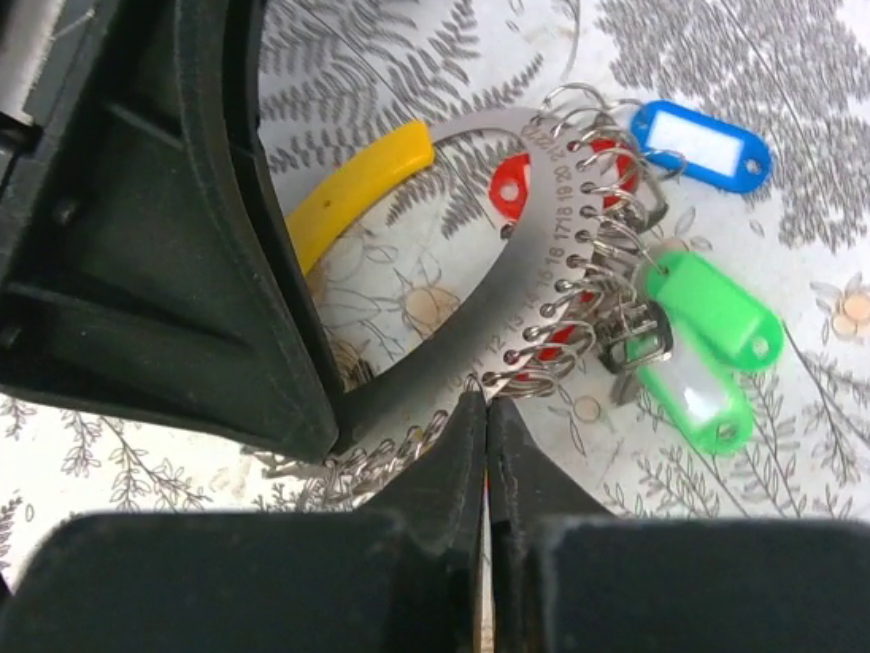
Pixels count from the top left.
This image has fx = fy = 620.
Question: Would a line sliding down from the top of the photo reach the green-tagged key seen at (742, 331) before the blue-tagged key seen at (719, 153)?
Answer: No.

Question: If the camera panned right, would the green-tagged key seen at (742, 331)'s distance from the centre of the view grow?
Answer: No.

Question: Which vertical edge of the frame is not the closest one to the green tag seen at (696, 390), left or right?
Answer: Left.

